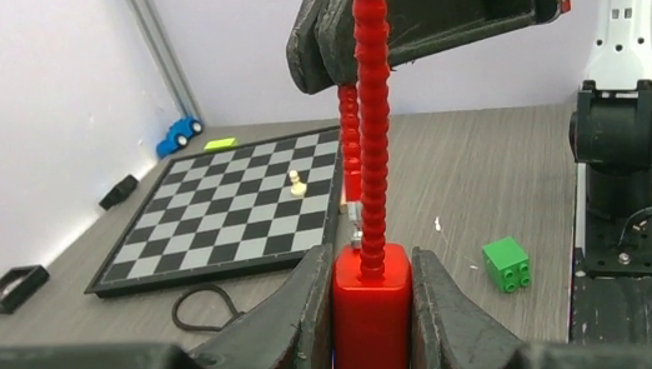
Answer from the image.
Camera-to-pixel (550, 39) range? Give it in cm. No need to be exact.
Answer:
Approximately 76 centimetres
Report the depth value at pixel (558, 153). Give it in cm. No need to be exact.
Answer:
Approximately 67 centimetres
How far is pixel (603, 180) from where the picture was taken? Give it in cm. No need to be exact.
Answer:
Approximately 51 centimetres
